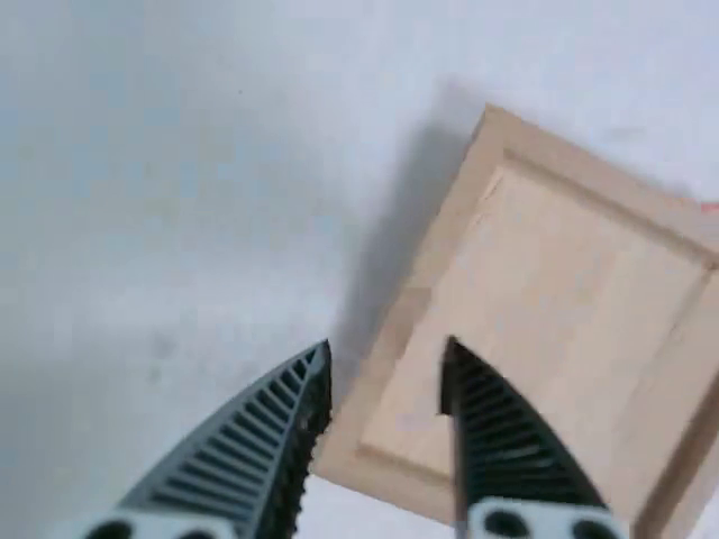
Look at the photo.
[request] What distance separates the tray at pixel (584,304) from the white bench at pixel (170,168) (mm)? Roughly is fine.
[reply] 144
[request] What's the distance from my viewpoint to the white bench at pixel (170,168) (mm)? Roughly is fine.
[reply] 162
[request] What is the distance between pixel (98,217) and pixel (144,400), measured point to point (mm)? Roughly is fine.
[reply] 60
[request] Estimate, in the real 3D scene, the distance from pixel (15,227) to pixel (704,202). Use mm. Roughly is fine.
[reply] 227
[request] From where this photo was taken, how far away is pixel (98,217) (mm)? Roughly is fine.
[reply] 162
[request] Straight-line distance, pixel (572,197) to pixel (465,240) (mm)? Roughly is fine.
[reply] 39
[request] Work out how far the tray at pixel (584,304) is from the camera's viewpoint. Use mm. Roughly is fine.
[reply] 174
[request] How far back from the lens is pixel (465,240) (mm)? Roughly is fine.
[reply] 169
